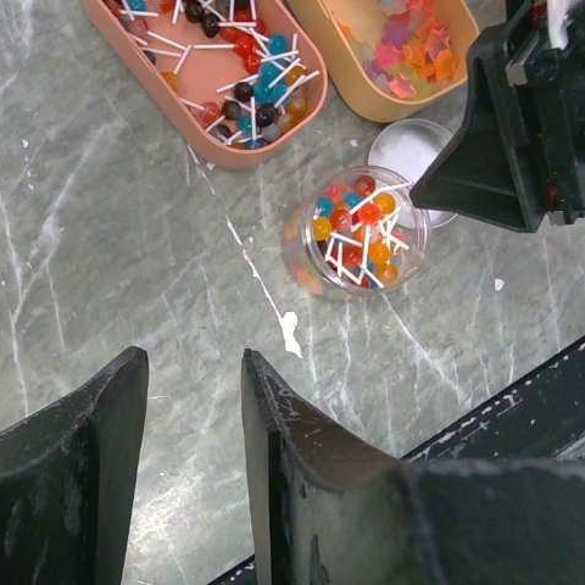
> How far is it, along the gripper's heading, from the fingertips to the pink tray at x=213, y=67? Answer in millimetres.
Only counting the approach direction, the pink tray at x=213, y=67 is forward of the fingertip plane by 284 millimetres.
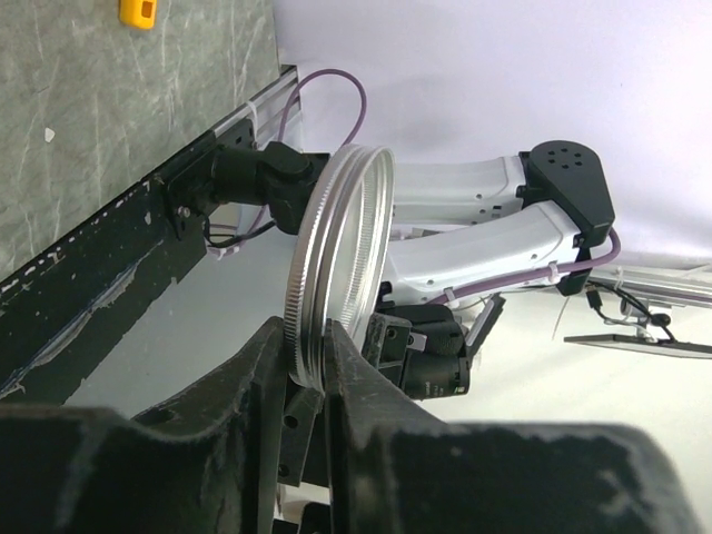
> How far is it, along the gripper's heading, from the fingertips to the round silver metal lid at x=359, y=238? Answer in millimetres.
Only counting the approach direction, the round silver metal lid at x=359, y=238 is forward of the fingertip plane by 44 millimetres.
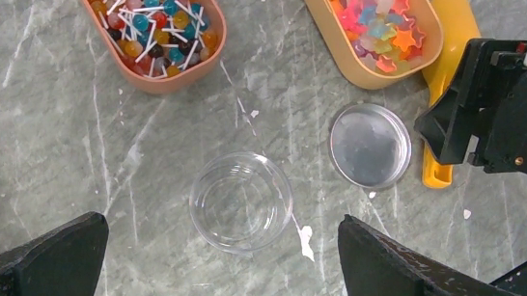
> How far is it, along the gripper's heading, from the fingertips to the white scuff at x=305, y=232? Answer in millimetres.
Only counting the approach direction, the white scuff at x=305, y=232 is forward of the fingertip plane by 127 millimetres.
